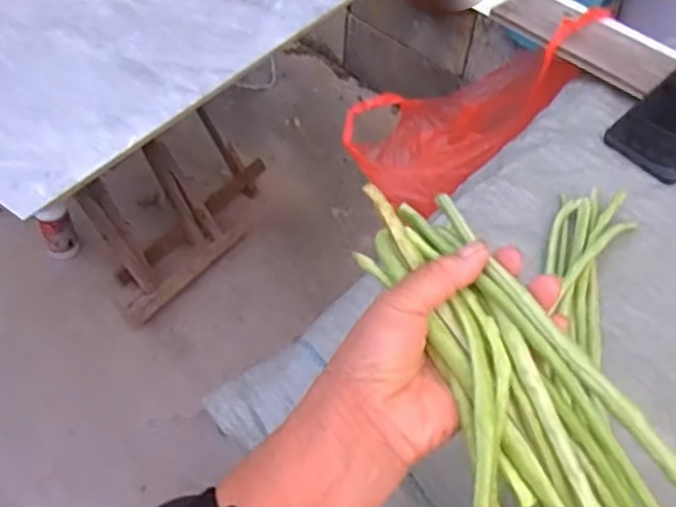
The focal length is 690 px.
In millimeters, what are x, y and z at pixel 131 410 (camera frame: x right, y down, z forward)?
(-368, 277, 1267)

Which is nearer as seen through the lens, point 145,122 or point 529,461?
point 529,461

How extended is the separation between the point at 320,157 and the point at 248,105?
0.802 ft

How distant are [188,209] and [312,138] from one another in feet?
1.504

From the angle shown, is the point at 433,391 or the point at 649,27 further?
the point at 649,27

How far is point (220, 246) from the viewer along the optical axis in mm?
1443

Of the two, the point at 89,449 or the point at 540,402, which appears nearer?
the point at 540,402

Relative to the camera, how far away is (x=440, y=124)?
94.8 centimetres

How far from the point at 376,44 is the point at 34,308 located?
107.1cm

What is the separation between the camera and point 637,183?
24.38 inches

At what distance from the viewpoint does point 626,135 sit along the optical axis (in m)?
0.648

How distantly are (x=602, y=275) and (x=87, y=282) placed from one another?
44.46 inches

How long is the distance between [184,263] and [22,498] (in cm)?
49.4

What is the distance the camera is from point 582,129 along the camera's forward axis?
0.663 metres

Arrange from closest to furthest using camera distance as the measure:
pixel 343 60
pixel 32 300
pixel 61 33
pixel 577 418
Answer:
pixel 577 418
pixel 61 33
pixel 32 300
pixel 343 60

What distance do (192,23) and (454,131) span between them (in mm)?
490

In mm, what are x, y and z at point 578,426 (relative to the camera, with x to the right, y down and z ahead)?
(116, 82, 336)

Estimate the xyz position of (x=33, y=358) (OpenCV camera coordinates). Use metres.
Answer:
(-0.557, 0.188, 1.296)

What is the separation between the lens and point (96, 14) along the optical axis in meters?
1.153

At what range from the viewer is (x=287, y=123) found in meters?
1.754

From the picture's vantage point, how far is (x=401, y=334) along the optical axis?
0.343 metres

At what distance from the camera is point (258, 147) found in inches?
66.45

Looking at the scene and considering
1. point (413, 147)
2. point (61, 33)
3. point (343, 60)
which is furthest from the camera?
point (343, 60)
